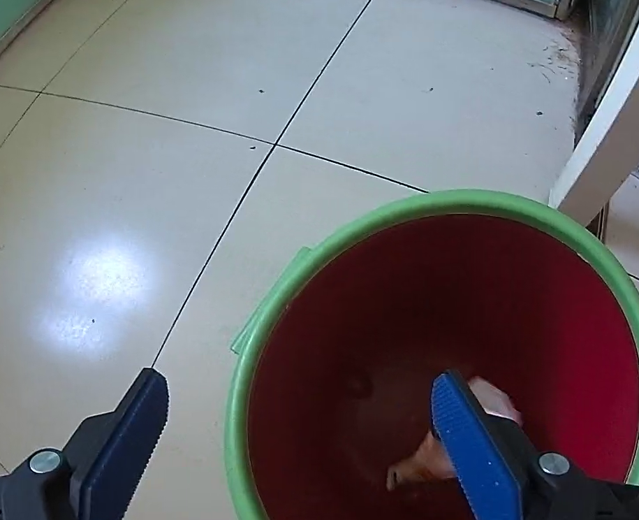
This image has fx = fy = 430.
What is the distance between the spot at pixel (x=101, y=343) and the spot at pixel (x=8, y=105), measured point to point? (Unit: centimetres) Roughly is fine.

It comes to 63 cm.

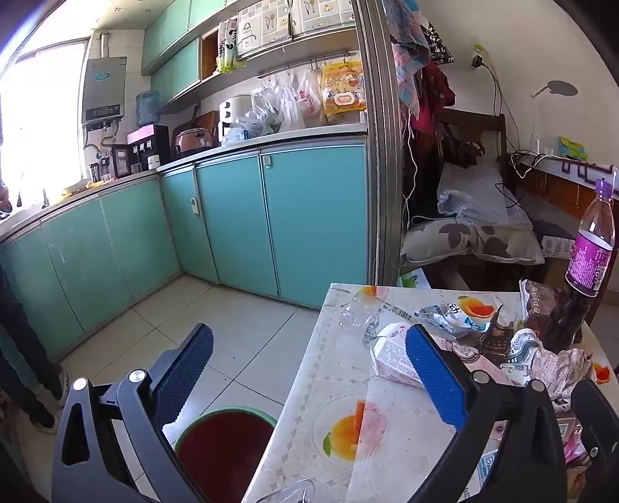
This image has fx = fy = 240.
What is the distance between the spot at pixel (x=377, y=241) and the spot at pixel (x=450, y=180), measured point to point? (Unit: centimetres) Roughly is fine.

It comes to 51 cm.

